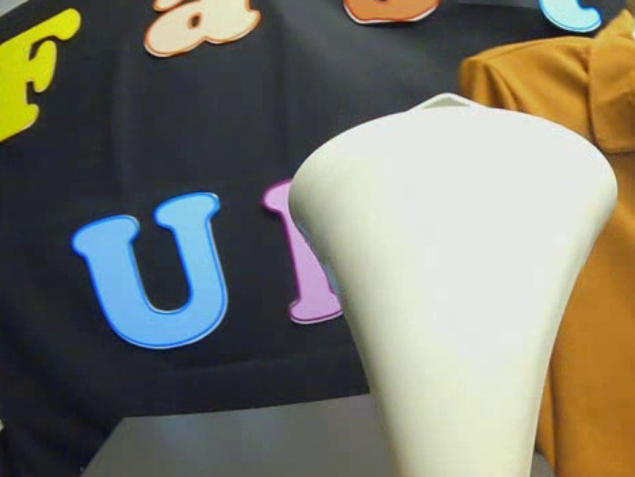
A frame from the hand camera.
[request] quick q: the surface at (199,179) farther from cam than the cream garment steamer @ (458,332)? True or false?
[reply] true
[request] What's the depth of the surface at (228,428) in this frame? Answer in cm. Reply in plain English.
[reply] The camera is 43.0 centimetres from the surface at (228,428).
[request] Where along the depth axis is the surface at (505,422), counting from the camera? Answer in cm. Reply in plain English.
[reply] Estimated at 8.6 centimetres.
[request] The surface at (630,222) — depth? Answer in cm. Reply in plain English.
[reply] Roughly 30.0 centimetres from the viewpoint.
[request] Not the pixel distance, the real one: how far is the cream garment steamer @ (458,332) from the surface at (505,422)? Answer in cm. Reply in plain English.
[reply] Straight line: 2.7 centimetres.
[request] How far from the camera would you say the surface at (335,392) is? Answer in cm. Reply in plain English.
[reply] The depth is 89.8 centimetres.
[request] the depth at the surface at (450,190)? Answer in cm. Reply in plain English.
[reply] Its depth is about 9.8 centimetres.
[request] How far away does the surface at (505,419) sit from the point where this was shot? Answer in cm. Reply in plain English.
[reply] Maybe 8.6 centimetres.
